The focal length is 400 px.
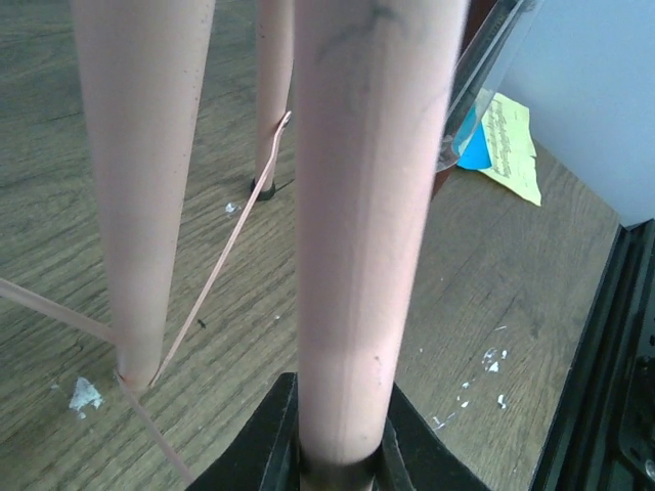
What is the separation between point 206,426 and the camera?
0.233 meters

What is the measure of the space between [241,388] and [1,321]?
0.456ft

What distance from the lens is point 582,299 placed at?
0.433 metres

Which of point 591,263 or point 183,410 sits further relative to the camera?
point 591,263

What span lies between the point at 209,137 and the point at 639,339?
1.573 ft

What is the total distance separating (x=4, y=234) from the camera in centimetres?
24.5

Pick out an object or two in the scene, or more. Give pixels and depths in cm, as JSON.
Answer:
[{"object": "music stand", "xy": [348, 224], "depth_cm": 4.5}, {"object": "thin brace strip", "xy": [220, 266], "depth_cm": 28.0}]

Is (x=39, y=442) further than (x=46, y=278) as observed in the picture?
No

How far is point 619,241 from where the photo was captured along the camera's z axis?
1.762ft

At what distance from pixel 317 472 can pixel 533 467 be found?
12.75 inches

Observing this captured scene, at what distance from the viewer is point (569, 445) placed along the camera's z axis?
1.075 ft

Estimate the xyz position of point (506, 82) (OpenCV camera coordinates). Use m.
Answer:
(0.272, -0.260, 0.619)

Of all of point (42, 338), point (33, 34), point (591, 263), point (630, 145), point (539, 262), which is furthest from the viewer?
point (630, 145)

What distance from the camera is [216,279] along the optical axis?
0.284 metres

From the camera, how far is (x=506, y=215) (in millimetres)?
458

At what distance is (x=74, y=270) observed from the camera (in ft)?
0.818

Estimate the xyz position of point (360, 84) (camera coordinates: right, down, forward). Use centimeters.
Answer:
(0.3, -1.6, 3.8)

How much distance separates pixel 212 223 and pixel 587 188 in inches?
20.99
